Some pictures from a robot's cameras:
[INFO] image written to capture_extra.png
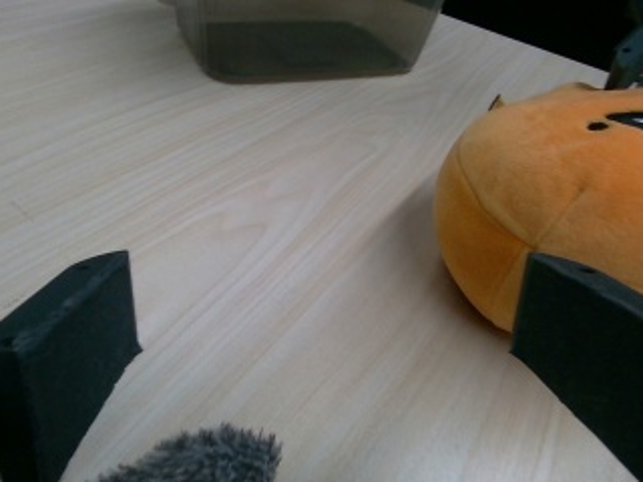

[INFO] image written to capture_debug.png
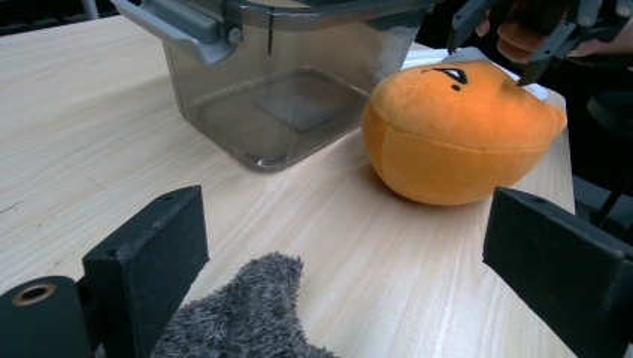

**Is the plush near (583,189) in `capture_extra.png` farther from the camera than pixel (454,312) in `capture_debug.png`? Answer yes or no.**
no

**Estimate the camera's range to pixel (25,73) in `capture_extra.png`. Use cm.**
29.2 cm

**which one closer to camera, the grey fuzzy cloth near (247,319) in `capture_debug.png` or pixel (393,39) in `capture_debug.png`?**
the grey fuzzy cloth near (247,319) in `capture_debug.png`

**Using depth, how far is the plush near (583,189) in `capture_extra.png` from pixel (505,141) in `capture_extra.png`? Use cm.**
3.4 cm

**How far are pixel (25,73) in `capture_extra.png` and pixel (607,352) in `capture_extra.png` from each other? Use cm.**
36.3 cm

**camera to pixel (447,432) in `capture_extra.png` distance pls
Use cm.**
16.9 cm

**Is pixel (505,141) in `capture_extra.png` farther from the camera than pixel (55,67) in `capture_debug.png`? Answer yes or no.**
no

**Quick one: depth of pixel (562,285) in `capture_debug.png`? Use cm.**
7.1 cm

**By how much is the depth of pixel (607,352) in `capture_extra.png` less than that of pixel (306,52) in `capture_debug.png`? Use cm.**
12.4 cm

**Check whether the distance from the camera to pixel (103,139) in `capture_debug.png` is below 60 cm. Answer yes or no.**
yes

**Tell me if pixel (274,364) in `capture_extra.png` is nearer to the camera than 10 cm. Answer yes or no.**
no

